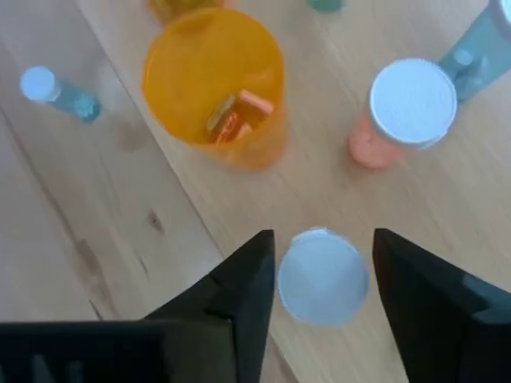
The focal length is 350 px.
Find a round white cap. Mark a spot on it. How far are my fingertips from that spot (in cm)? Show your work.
Where the fingertips would meet: at (332, 250), depth ≈ 10.9 cm
Round white cap: at (39, 86), depth ≈ 25.7 cm
Forward = object depth - fingertip depth = 25.7 - 10.9 = 14.8 cm
Right of the fingertips ≈ -20.5 cm
Down from the fingertips ≈ -9.7 cm
Total distance = √(forward² + right² + down²) = √(14.8² + (-20.5)² + (-9.7)²) = 27.1 cm
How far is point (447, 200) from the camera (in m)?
0.161
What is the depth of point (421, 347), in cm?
7.6
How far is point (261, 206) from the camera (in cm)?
16.2
